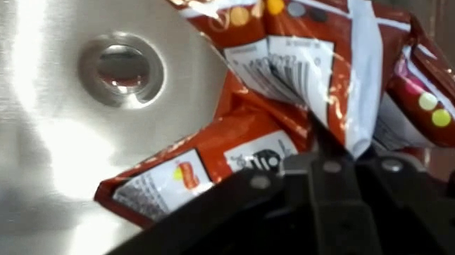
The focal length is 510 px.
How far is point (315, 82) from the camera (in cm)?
14.2
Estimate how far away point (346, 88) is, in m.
0.139
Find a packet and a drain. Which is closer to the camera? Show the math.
Packet: pixel (329, 53), depth ≈ 14.2 cm
Drain: pixel (120, 64), depth ≈ 40.9 cm
Comparison: 14.2 < 40.9
Closer: packet
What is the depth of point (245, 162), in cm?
15.8
